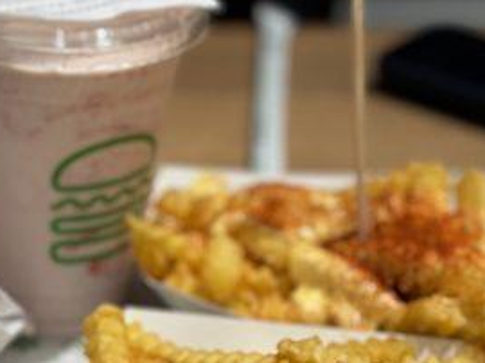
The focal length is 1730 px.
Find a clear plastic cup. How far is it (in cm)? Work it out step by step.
Pixel: (51, 144)
Edges: (47, 22), (58, 335)
Size in the image = √((58 − 47)² + (335 − 22)²) = 313 px
Physical size ≈ 11.3 cm
Depth = focal length × physical size / size in the image = 1730 × 11.3 / 313 = 62.5 cm
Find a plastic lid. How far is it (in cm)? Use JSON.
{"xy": [58, 33], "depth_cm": 60.1}
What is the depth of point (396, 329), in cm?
60.9
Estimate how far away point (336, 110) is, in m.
0.817
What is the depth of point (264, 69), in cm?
85.5
